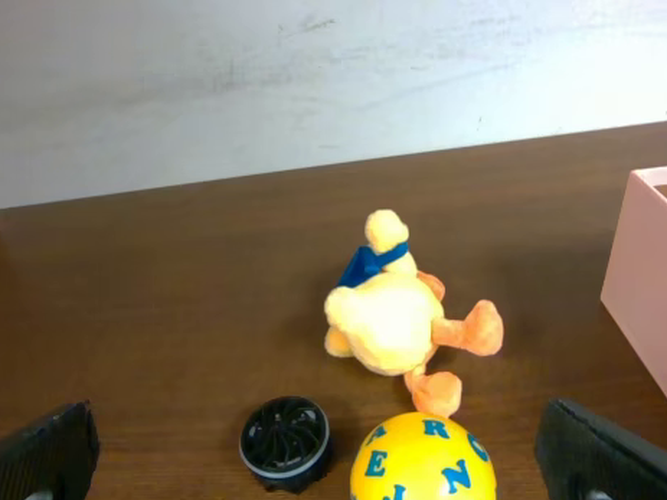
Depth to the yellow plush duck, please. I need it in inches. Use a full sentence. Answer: Seen from the camera, the yellow plush duck lies at a depth of 11.3 inches.
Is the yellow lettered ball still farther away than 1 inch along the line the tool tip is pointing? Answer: yep
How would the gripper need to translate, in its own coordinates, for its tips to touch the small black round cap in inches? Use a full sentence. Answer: The move that takes the tool tip to the small black round cap, in its own frame, is 0.8 inches left, 5.3 inches down and 4.6 inches forward.
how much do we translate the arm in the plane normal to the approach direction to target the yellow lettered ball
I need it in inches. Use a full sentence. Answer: The alignment correction needed for the yellow lettered ball in the tool frame is 1.8 inches right and 4.1 inches down.
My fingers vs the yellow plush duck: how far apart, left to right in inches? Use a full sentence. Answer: Lining my fingers up with the yellow plush duck takes a sideways move of 1.7 inches right.
